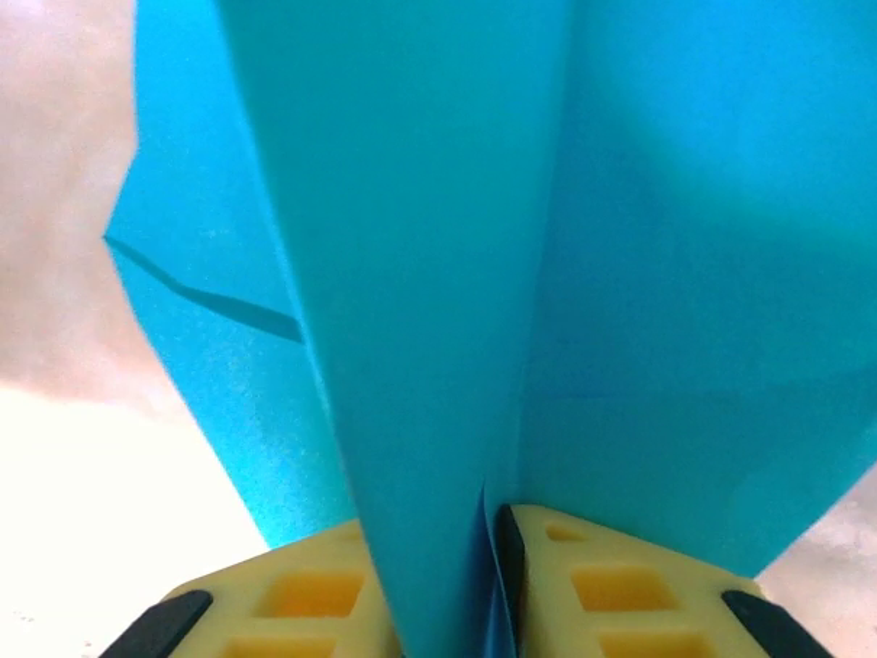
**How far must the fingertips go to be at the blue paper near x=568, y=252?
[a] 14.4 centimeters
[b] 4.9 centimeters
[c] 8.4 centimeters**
b

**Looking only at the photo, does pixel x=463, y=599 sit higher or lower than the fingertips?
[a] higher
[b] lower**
b

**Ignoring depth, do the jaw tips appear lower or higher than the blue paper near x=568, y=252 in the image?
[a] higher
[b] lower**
b

